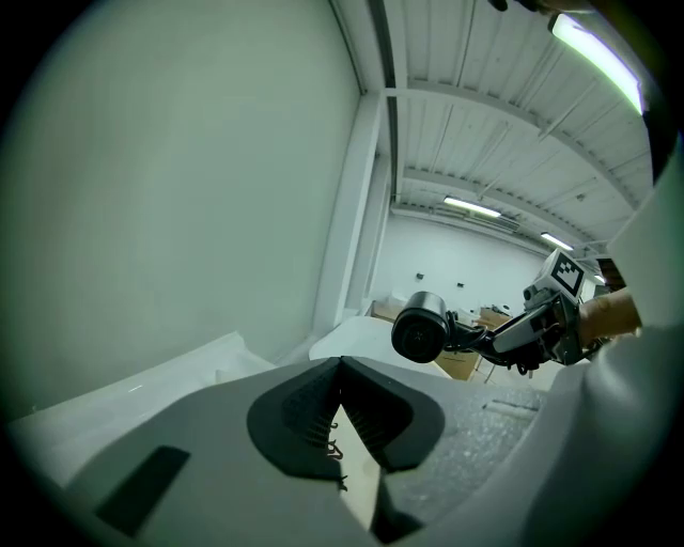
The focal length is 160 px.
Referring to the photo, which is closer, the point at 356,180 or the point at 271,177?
the point at 271,177

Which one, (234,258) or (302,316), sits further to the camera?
(302,316)

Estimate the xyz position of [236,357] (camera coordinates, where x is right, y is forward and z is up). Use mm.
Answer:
(-238, 302, -184)

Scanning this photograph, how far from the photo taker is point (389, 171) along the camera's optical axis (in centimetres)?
229.9

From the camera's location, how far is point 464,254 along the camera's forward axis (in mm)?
3807

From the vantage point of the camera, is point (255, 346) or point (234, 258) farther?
point (255, 346)

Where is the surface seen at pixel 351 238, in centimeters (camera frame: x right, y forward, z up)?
(5.7, 109.9, 25.5)

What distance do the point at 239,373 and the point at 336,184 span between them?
116.9cm

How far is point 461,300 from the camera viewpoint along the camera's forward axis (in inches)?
151.41

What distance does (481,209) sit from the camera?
2.550 metres

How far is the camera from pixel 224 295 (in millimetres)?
427

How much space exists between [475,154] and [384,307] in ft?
8.728

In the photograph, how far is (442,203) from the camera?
3.503 metres

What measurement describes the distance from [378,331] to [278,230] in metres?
1.359

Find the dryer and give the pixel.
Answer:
[419, 328]

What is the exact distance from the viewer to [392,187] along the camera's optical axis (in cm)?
318.3

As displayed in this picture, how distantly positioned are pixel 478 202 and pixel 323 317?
3.696 metres

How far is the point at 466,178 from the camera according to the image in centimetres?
228.6
